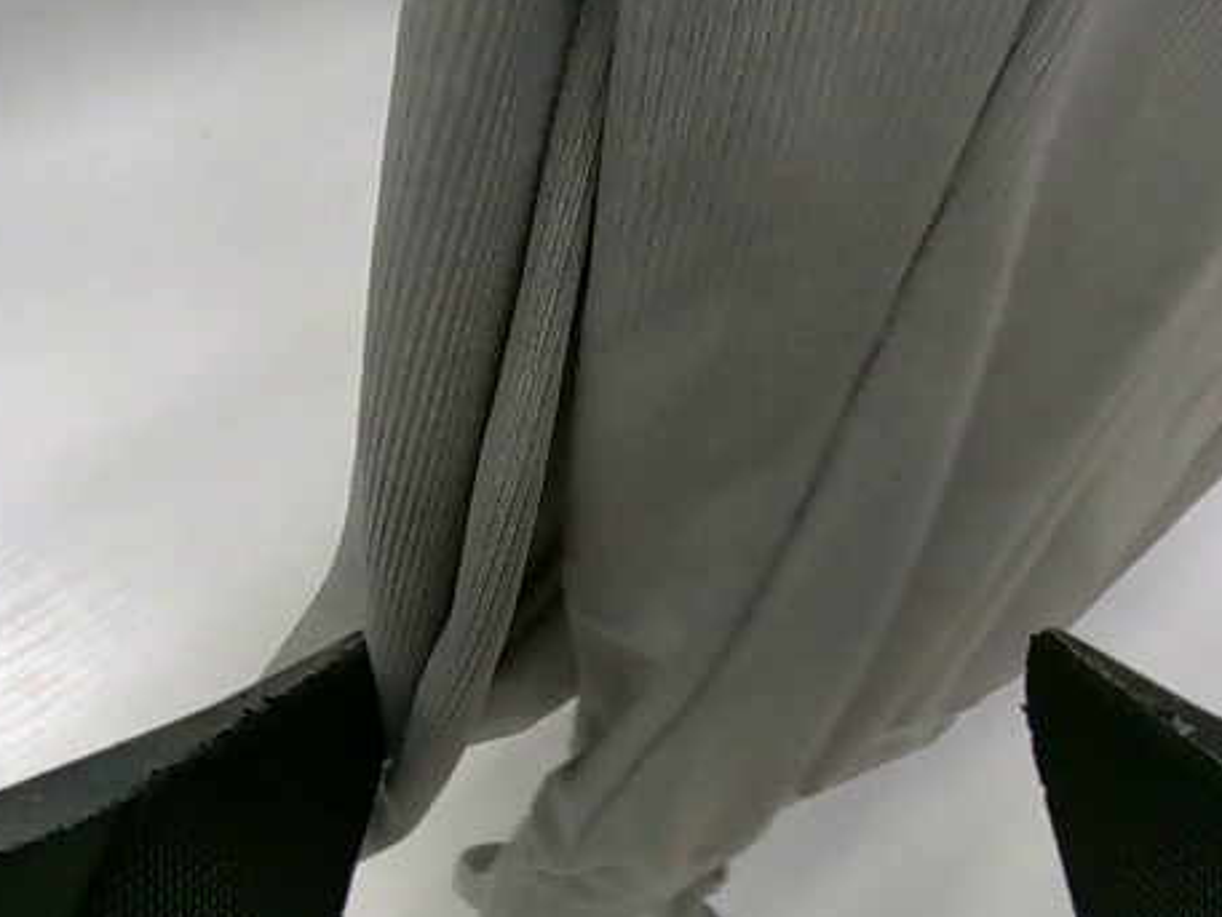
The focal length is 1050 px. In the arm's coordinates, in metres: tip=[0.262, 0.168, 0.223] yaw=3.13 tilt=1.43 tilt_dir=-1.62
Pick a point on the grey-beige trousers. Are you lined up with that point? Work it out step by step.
Grey-beige trousers: at (811, 316)
Going straight down, the gripper lands at: (703, 653)
Error right in the picture ≈ -0.005 m (measured parallel to the ground, though from here the point appears right of the landing spot)
Error up in the picture ≈ 0.011 m
Picture right, in the arm's axes = (cos(yaw), sin(yaw)) = (cos(3.13), sin(3.13)) = (-1.000, 0.012)
Picture up, in the arm's axes = (-sin(yaw), cos(yaw)) = (-0.012, -1.000)
Move = error right × picture right + error up × picture up = -0.005 × (-1.000, 0.012) + 0.011 × (-0.012, -1.000) = (0.005, -0.011) m
Target = tip + move = (0.262, 0.168) + (0.005, -0.011) = (0.267, 0.157) m
Distance to move = √(0.005² + (-0.011)²) = 0.012 m
Lined up (within 0.02 m)? 0.012 < 0.02, so yes
